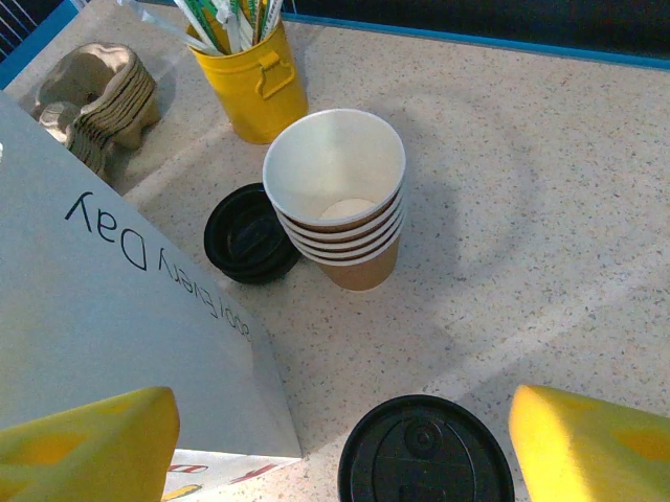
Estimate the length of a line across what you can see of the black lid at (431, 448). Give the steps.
True size ≈ 8.0 cm
Edges: (344, 448), (499, 448)
Apparent size = 499 − 344 = 155 px
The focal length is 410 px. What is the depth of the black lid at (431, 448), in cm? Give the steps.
Distance from the camera = focal length × true size ÷ apparent size = 410 × 8.0 ÷ 155 = 21.2 cm
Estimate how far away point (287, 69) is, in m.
0.395
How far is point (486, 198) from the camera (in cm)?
37.9
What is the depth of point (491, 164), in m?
0.394
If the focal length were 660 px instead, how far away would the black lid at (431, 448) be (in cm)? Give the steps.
Distance from the camera = focal length × true size ÷ apparent size = 660 × 8.0 ÷ 155 = 34.1 cm
